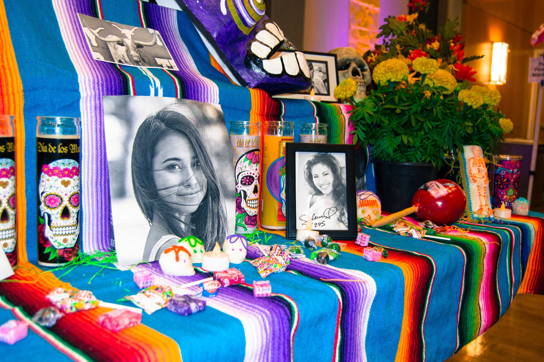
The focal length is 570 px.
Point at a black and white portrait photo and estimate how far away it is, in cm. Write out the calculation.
Position in the image: (167, 174)
Edges: (160, 97), (172, 244)
Apparent span = √((172 − 160)² + (244 − 97)²) = 147 px
Physical span ≈ 23.6 cm
Distance from the camera = focal length × physical span / apparent span = 570 × 23.6 / 147 = 91.5 cm
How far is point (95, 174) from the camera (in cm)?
92.2
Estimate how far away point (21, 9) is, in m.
0.93
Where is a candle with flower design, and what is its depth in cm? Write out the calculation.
Position in the image: (57, 189)
Edges: (56, 265), (57, 117)
Apparent span = √((57 − 56)² + (265 − 117)²) = 148 px
Physical span ≈ 21.2 cm
Distance from the camera = focal length × physical span / apparent span = 570 × 21.2 / 148 = 81.6 cm
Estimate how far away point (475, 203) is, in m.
1.30
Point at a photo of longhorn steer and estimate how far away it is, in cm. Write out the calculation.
Position in the image: (125, 43)
Edges: (82, 29), (174, 62)
Apparent span = √((174 − 82)² + (62 − 29)²) = 98 px
Physical span ≈ 17.8 cm
Distance from the camera = focal length × physical span / apparent span = 570 × 17.8 / 98 = 103.5 cm
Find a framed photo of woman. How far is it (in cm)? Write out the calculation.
Position in the image: (321, 189)
Edges: (314, 144), (331, 237)
Apparent span = √((331 − 314)² + (237 − 144)²) = 95 px
Physical span ≈ 17.3 cm
Distance from the camera = focal length × physical span / apparent span = 570 × 17.3 / 95 = 103.8 cm
